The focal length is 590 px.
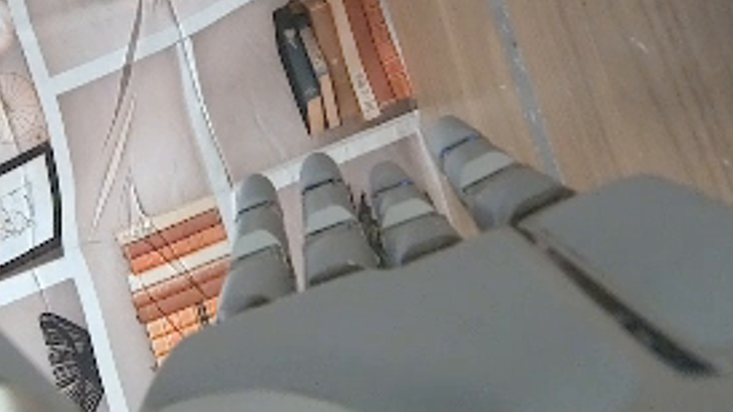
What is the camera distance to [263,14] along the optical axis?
556mm

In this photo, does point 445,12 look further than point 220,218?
No

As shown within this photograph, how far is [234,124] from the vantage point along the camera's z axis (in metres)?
0.558

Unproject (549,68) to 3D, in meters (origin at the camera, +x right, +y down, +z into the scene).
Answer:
(0.077, -0.057, 0.278)

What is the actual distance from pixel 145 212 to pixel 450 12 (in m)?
0.331

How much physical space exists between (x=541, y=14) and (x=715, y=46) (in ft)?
0.327

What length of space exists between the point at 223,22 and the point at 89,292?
0.276 metres

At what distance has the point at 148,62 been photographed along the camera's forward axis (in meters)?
0.564

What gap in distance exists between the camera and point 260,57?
0.558 metres

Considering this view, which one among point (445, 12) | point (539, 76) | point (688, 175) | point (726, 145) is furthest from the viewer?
point (445, 12)

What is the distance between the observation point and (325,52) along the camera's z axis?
0.567 m

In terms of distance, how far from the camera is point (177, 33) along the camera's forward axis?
0.565 meters

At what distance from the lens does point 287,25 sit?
1.829ft

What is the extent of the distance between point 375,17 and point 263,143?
0.514 feet

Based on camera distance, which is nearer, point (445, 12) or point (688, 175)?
point (688, 175)

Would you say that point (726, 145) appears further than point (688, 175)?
No

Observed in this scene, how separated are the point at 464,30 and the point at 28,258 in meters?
0.448

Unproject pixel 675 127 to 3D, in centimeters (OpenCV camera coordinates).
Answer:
(9.2, -2.4, 20.7)

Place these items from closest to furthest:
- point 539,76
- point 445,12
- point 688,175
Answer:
point 688,175 < point 539,76 < point 445,12

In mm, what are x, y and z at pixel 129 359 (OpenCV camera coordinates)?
(-226, 134, 551)

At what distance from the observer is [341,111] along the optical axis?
1.879 feet

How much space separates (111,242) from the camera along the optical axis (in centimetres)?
54.4

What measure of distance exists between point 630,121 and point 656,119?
1.7 cm
